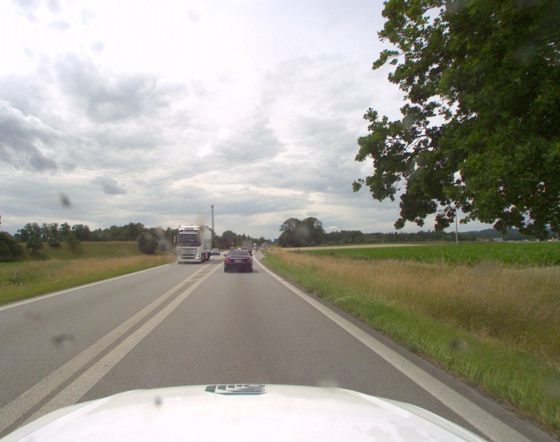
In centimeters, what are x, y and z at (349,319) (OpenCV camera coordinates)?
(136, 203, 769)

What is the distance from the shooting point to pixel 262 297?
10.9m

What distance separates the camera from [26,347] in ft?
16.7

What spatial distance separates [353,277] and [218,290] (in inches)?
291

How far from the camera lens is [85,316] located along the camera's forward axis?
757 cm

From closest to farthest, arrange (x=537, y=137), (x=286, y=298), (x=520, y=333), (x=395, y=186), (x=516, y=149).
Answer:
(x=516, y=149) → (x=537, y=137) → (x=520, y=333) → (x=395, y=186) → (x=286, y=298)

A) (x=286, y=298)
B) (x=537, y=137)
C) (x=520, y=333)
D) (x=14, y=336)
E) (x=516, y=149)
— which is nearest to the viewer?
(x=516, y=149)

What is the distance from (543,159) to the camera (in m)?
4.72

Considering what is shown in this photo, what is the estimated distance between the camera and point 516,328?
7.27 metres

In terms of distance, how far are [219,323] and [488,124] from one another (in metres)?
5.59

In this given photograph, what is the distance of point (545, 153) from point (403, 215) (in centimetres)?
492

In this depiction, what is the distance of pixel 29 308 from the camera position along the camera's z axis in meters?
8.55

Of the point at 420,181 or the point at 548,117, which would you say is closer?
the point at 548,117

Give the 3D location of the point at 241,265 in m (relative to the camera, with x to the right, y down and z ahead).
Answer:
(-2.45, 2.70, 21.82)

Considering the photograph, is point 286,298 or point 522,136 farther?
point 286,298

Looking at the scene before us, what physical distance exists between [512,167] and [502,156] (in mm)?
182

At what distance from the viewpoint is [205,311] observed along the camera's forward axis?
27.4 ft

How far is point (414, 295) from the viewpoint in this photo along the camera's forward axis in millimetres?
11191

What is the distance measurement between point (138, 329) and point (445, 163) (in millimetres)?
7030

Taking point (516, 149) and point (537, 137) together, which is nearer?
point (516, 149)

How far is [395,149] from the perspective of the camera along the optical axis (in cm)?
990

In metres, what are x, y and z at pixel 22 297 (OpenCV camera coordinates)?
(-8.17, 2.37, 10.41)

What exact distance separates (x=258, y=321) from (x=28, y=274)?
22.2 metres
